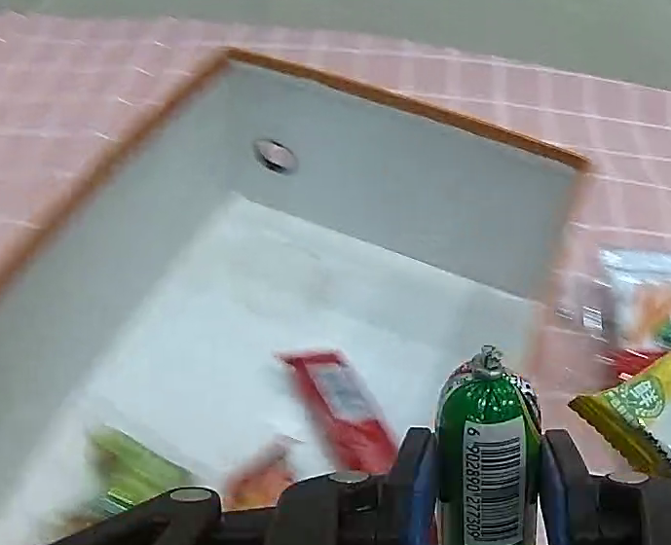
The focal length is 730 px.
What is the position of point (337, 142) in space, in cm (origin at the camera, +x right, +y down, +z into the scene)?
(0.0, -7.3, 40.5)

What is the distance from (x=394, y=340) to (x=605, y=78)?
361mm

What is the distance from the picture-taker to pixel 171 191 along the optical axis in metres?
0.397

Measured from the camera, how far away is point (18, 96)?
21.47 inches

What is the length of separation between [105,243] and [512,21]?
0.471 meters

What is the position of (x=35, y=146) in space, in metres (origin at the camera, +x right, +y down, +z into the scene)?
(-0.227, -0.091, 0.503)

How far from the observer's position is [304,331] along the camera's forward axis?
1.326ft

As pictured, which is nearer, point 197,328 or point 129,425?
point 129,425

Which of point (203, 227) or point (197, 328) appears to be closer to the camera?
point (197, 328)

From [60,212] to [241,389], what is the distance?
13.5 centimetres

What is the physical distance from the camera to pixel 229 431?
0.363 meters

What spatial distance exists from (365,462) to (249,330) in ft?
0.366

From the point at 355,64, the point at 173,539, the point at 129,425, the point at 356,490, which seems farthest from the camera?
the point at 355,64

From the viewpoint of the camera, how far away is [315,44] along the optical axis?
1.978ft

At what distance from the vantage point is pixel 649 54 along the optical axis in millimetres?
646

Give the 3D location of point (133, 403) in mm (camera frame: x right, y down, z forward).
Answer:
(-109, 68, 371)

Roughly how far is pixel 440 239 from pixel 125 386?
0.197 metres

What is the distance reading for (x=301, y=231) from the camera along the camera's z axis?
455 mm

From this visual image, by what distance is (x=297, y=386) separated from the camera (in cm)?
36.9

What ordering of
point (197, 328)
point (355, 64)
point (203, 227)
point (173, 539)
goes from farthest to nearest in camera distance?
point (355, 64) > point (203, 227) > point (197, 328) > point (173, 539)

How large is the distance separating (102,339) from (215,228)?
0.363 feet

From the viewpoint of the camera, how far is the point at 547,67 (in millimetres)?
595

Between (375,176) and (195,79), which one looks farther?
(375,176)
